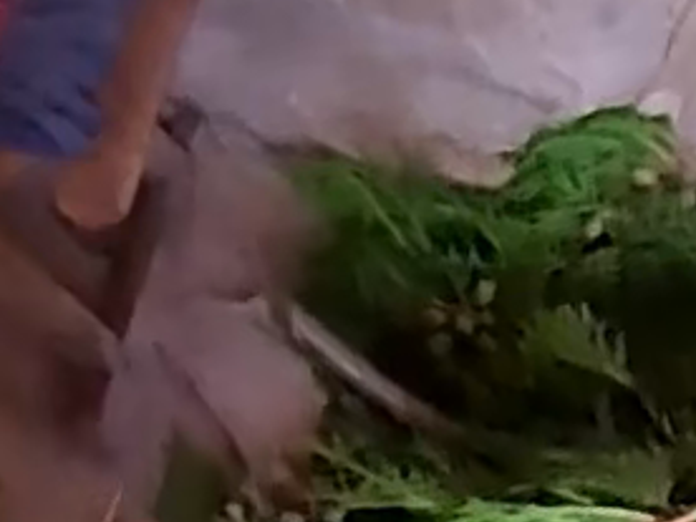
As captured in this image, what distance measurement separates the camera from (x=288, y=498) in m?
0.834

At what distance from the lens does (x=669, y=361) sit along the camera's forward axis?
88.4 cm

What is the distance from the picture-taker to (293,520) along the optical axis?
0.828 metres

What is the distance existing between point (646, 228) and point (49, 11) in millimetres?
417

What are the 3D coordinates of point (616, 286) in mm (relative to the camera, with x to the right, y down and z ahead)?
(172, 15, 972)

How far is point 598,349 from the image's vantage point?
0.825m

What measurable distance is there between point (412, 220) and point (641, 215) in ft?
0.486

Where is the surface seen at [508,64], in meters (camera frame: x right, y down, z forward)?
(0.103, -0.128, 0.964)

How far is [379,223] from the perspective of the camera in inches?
38.13

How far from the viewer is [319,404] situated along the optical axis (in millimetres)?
901

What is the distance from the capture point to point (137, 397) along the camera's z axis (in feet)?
2.817

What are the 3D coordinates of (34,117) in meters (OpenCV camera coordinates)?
(-0.148, -0.068, 0.688)

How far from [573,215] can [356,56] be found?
0.598 feet

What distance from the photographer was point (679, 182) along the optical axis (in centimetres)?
97.8

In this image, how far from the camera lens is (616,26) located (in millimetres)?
916

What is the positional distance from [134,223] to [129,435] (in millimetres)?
157

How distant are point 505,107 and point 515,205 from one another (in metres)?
0.066
